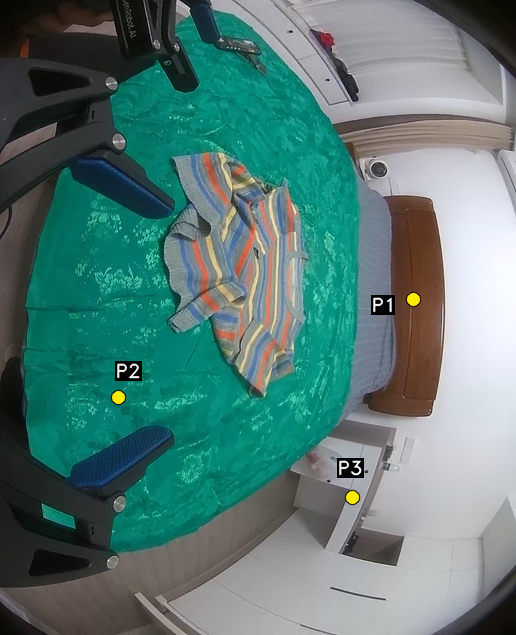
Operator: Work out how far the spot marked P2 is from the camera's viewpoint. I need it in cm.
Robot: Depth: 27 centimetres.
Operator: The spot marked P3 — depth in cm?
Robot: Somewhere near 137 centimetres.
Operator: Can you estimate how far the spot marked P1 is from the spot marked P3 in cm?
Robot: About 159 centimetres.
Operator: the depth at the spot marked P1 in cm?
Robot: Roughly 156 centimetres from the viewpoint.
